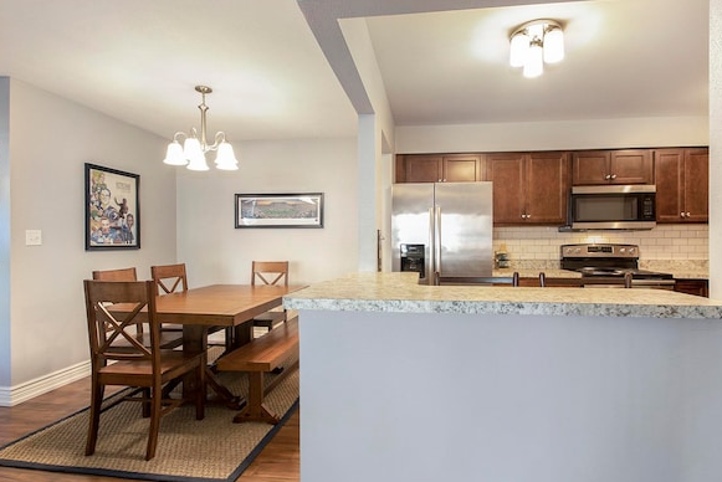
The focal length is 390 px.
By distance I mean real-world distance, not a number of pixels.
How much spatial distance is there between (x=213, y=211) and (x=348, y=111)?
7.28 ft

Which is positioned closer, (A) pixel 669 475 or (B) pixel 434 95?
(A) pixel 669 475

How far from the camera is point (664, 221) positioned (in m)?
3.80

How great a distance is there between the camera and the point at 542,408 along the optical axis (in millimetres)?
1151

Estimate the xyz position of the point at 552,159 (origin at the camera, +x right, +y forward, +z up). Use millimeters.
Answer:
(1967, 3976, 834)

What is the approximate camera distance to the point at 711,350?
1078mm

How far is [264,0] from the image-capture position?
1.96 m

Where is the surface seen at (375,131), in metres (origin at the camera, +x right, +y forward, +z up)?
(0.10, 2.55, 0.71)

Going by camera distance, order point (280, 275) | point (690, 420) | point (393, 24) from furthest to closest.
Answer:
point (280, 275)
point (393, 24)
point (690, 420)

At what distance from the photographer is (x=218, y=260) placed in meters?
4.78

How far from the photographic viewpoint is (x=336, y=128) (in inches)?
164

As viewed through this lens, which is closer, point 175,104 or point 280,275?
point 175,104

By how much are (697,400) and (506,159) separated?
3.28m

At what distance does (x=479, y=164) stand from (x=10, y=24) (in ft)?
12.1

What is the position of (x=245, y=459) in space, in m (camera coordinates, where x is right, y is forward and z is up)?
(-0.61, 2.08, -1.16)

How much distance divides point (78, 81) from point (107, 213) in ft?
4.12

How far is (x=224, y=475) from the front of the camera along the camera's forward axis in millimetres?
1944

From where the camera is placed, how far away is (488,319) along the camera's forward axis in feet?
3.85

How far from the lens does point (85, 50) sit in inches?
97.6

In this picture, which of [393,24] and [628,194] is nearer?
[393,24]

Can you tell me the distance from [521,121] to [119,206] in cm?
415

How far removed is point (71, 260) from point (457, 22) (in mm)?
3502

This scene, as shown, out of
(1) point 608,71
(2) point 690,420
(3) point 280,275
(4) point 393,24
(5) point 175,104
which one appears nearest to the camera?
(2) point 690,420
